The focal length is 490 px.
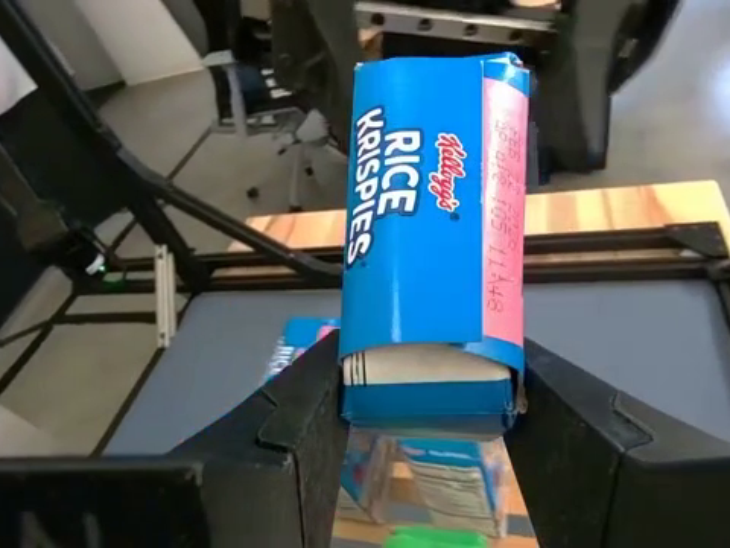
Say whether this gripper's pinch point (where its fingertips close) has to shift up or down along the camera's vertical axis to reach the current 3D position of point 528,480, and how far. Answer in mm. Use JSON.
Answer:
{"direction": "down", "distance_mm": 19}

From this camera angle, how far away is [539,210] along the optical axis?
72.9cm

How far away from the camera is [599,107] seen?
0.192 meters

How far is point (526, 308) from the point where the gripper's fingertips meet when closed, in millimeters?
537

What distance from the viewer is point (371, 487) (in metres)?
0.298

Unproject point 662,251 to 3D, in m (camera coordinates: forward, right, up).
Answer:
(0.592, 0.368, 0.027)

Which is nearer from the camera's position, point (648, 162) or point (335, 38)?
point (335, 38)

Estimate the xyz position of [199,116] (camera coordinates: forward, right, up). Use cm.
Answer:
(386.2, -127.0, 121.7)

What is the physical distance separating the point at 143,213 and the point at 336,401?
713 mm

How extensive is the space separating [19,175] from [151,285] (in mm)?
255

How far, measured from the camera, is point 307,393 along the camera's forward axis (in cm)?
7.5

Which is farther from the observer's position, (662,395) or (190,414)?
(190,414)

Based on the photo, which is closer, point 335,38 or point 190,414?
point 335,38

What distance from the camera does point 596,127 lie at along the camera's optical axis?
190mm

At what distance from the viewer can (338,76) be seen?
0.192m

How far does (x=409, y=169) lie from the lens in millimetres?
95

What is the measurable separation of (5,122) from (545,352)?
294.9cm

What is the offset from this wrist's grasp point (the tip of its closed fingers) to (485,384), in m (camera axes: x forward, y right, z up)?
(-0.021, 0.006, -0.002)

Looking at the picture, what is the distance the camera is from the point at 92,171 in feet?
9.176

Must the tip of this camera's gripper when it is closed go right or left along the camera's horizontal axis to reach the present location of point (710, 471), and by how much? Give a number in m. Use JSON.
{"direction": "right", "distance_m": 0.017}

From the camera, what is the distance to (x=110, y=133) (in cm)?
64.2

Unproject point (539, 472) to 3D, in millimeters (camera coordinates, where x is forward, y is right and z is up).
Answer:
(83, 30, -34)

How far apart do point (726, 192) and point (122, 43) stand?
4513 millimetres

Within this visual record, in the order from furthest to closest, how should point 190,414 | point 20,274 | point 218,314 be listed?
point 20,274 → point 218,314 → point 190,414

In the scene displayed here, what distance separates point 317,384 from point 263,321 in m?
0.681

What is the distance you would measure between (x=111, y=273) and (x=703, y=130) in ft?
7.548

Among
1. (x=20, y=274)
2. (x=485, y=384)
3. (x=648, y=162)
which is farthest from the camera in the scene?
(x=20, y=274)
